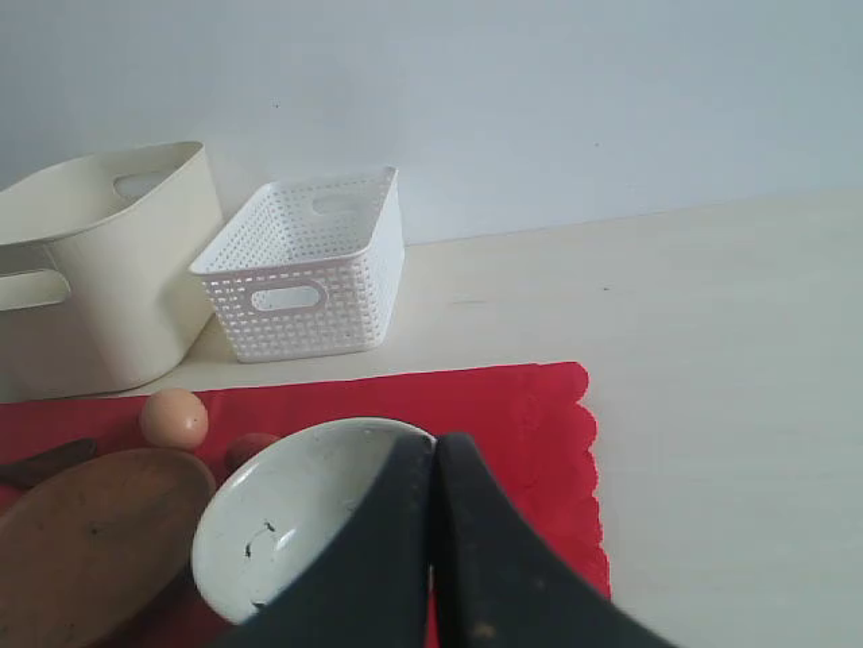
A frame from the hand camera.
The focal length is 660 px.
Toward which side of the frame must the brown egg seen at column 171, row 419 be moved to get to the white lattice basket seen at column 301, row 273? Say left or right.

right

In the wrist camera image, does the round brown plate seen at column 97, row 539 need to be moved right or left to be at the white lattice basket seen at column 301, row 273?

right

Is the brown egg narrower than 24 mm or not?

nope

